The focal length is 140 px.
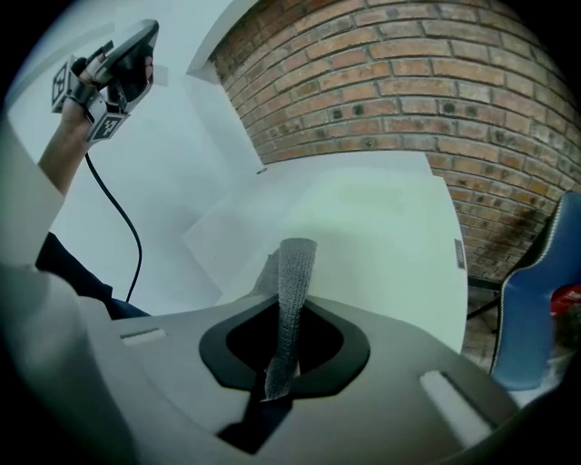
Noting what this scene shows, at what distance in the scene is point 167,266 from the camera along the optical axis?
19.84 inches

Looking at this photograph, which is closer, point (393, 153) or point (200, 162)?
point (393, 153)

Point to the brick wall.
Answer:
(408, 81)

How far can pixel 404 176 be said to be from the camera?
27.5 cm

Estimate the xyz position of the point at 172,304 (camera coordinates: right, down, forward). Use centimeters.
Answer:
(-61.3, 39.7, 51.9)

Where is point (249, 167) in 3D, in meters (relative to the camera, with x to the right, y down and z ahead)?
(-0.246, -0.358, 0.744)

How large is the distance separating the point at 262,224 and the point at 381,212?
0.282 metres

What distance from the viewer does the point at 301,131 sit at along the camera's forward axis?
51.7cm

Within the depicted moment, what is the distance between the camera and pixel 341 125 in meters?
0.416

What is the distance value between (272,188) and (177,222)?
0.484 meters

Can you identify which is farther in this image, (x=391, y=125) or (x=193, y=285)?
(x=193, y=285)

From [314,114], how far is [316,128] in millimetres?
55

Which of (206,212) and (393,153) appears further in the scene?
(206,212)

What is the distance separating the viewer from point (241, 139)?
0.663 m

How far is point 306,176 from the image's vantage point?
46.0 cm

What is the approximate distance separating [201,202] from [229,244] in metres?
0.405

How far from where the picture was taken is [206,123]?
0.514m

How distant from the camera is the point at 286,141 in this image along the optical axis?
595 millimetres

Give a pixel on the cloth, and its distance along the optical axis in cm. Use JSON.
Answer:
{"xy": [295, 291], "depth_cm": 9.2}
